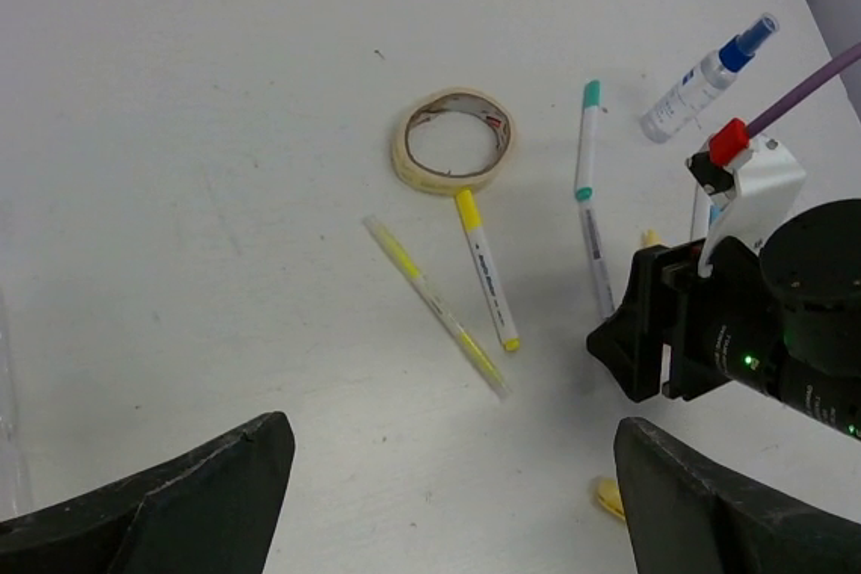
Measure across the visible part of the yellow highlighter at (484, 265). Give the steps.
Real size ≈ 12.4 cm
Edges: (460, 190), (513, 351)
Size in the image = √((513 − 460)² + (351 − 190)²) = 169 px
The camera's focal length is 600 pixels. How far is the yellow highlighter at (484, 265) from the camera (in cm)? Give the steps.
Depth = focal length × real size / size in the image = 600 × 12.4 / 169 = 44.0 cm
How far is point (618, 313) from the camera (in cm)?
39.2
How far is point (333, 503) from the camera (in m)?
0.35
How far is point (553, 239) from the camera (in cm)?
46.4
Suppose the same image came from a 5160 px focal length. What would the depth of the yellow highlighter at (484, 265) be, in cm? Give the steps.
Depth = focal length × real size / size in the image = 5160 × 12.4 / 169 = 378.6 cm
